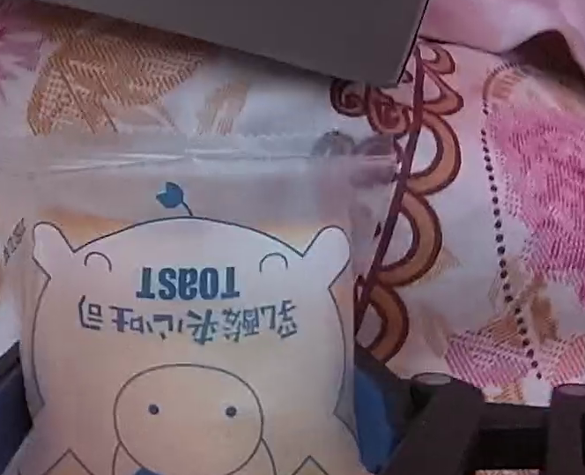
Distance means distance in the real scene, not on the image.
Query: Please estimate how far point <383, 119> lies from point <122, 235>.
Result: ~87 mm.
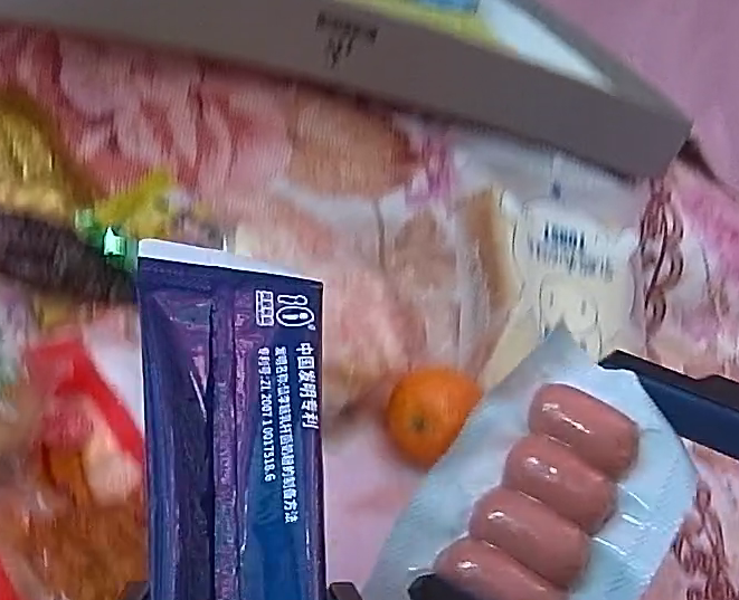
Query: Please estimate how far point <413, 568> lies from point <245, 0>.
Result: ~194 mm.
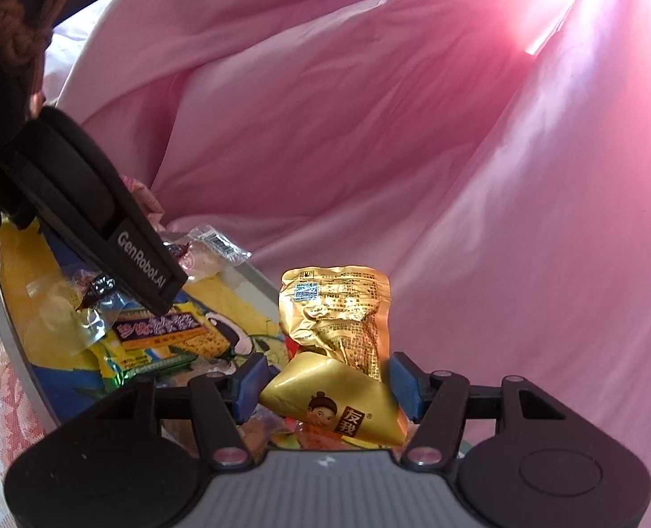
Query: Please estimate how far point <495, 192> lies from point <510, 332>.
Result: ~124 mm.
